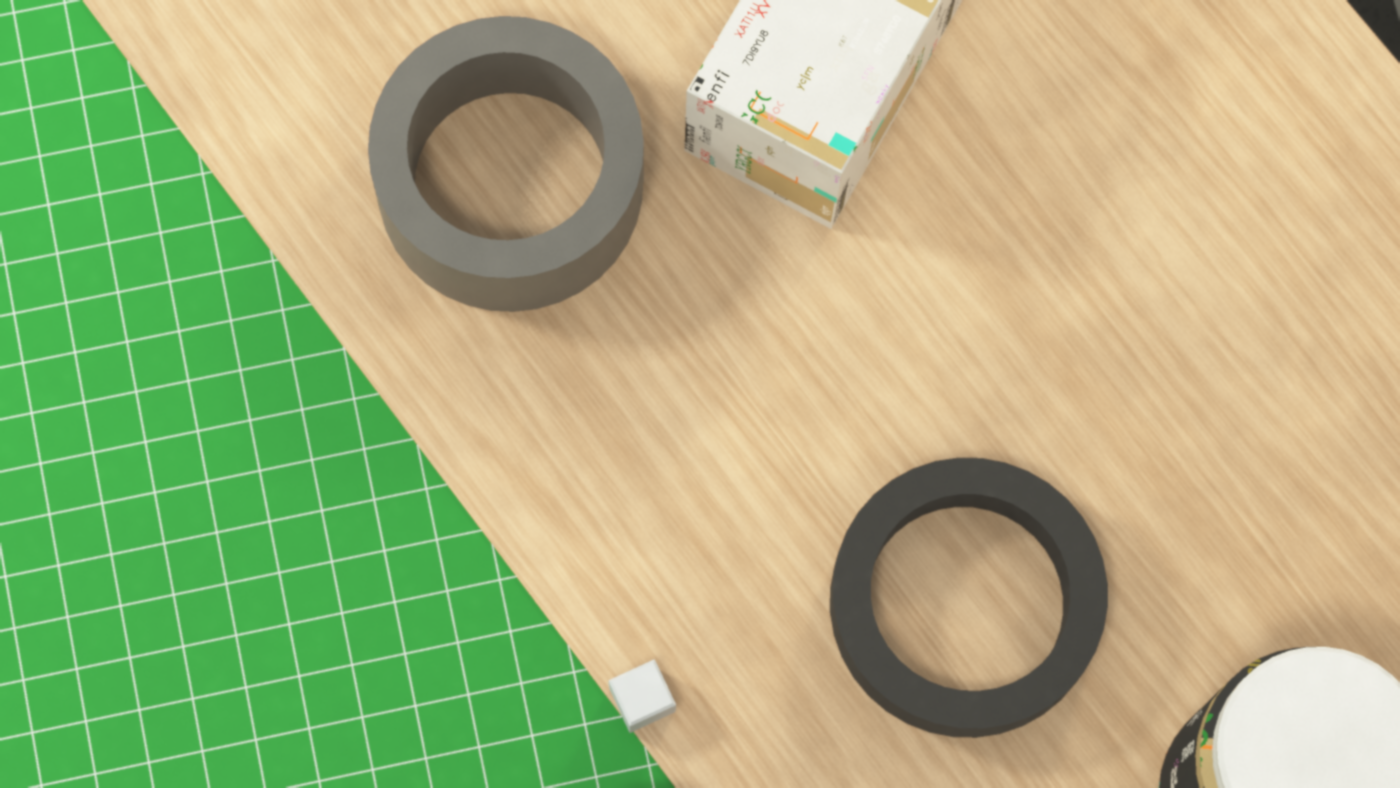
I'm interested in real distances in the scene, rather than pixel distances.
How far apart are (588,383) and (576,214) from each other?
0.238ft

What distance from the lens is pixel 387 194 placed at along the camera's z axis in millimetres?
1304

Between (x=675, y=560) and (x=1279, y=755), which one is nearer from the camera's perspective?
(x=1279, y=755)

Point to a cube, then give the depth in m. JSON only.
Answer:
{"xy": [642, 696], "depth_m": 1.287}

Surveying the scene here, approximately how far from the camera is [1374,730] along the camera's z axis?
3.877 feet

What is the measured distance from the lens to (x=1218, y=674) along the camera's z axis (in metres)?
1.31

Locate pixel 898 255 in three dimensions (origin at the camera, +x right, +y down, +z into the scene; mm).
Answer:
(79, -55, 1351)

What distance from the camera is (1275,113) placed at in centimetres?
136.9

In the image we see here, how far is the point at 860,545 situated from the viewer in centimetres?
129.8

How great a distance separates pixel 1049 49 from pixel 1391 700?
1.068ft

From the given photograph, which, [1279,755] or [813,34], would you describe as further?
[813,34]

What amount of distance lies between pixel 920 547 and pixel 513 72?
0.24 m

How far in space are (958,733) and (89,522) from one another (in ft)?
1.13

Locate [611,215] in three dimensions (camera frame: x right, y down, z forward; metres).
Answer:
(-0.034, -0.068, 1.303)

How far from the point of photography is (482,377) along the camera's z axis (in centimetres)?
133.6

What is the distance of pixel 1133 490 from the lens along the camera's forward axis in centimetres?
132.9

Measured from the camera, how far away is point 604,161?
4.292 ft
